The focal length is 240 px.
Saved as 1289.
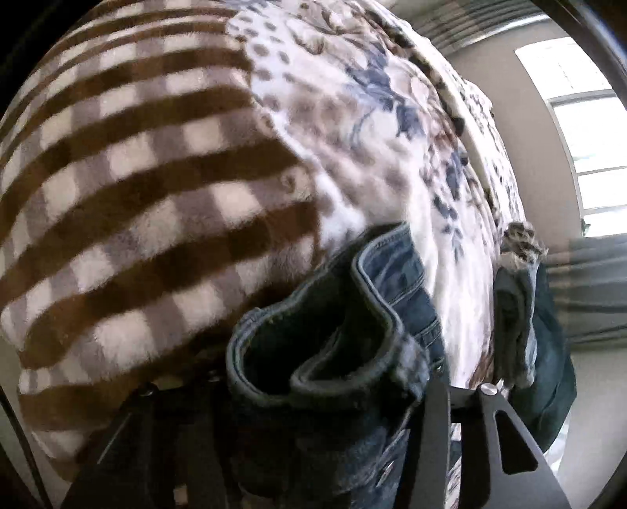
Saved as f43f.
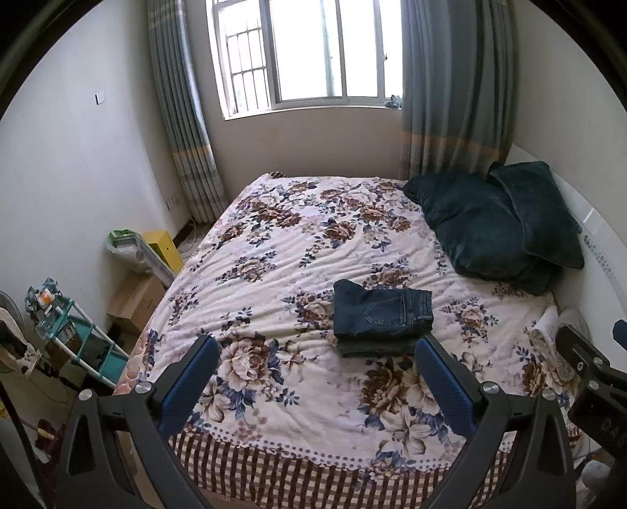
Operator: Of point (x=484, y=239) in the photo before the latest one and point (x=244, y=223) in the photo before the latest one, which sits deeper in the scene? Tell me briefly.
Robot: Point (x=484, y=239) in the photo before the latest one.
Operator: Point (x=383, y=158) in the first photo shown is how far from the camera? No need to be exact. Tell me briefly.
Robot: Roughly 16 centimetres from the viewpoint.
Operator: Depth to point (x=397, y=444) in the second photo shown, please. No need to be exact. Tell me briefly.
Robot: Maybe 46 centimetres.
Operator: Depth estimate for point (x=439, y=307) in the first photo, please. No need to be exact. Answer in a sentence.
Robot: That's 20 centimetres.
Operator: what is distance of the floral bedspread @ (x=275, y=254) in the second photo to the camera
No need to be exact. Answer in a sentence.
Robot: It's about 103 centimetres away.
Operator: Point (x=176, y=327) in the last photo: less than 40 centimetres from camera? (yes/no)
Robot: no
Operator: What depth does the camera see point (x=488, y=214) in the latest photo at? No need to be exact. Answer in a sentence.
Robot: Its depth is about 83 centimetres.
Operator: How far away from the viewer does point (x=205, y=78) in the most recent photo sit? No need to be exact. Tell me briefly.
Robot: 135 centimetres from the camera.
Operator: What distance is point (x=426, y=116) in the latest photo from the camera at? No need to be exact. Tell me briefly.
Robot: Roughly 125 centimetres from the viewpoint.
